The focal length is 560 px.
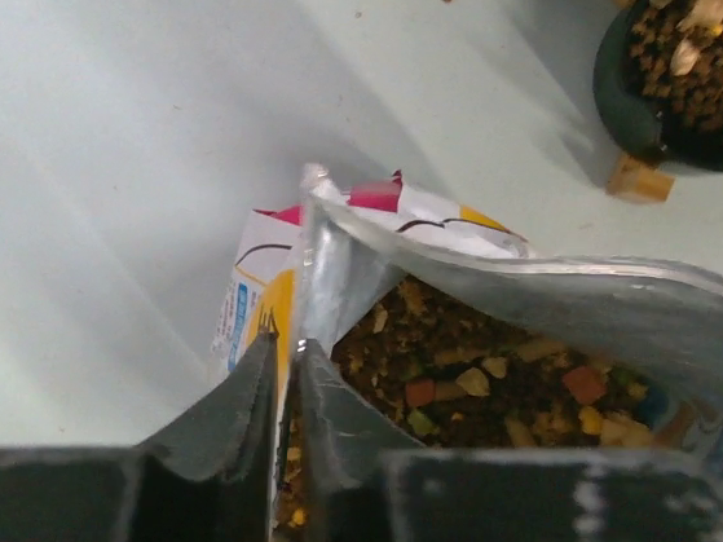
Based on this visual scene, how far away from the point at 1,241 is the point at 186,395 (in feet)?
0.631

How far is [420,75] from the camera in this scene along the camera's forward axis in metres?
0.392

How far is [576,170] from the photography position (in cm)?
39.5

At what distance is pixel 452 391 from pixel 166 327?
0.228 meters

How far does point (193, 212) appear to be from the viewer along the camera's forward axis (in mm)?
404

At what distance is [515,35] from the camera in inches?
15.28

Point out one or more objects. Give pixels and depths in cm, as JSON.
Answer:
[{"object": "bowl", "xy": [633, 97], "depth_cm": 35.2}, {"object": "kibble", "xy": [502, 390], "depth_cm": 30.0}]

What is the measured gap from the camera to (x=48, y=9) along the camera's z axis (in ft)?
1.287

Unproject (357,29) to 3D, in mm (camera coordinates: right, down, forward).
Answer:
(-4, -167, 389)

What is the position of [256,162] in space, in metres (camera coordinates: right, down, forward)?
(-0.077, -0.079, 0.399)

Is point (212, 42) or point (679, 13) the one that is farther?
point (212, 42)

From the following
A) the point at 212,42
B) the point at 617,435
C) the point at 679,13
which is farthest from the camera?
the point at 212,42

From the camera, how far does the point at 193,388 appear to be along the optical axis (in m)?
0.416

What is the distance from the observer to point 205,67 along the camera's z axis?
1.292ft

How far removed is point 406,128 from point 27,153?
0.289 meters

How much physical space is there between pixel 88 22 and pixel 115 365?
26.1 cm

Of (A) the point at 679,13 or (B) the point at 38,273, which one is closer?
(A) the point at 679,13

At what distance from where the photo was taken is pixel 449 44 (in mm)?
389
